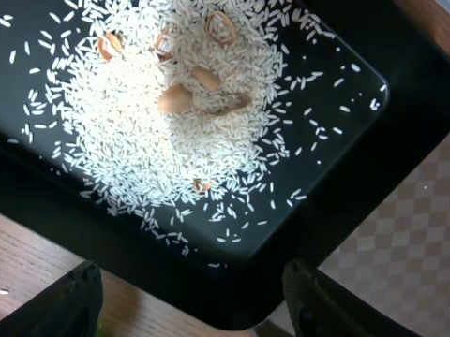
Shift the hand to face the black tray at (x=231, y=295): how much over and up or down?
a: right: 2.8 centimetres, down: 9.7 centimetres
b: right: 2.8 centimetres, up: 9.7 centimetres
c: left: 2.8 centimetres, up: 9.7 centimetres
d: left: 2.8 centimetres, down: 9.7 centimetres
a
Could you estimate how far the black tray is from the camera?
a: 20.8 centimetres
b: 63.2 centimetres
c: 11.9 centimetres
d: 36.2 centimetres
a
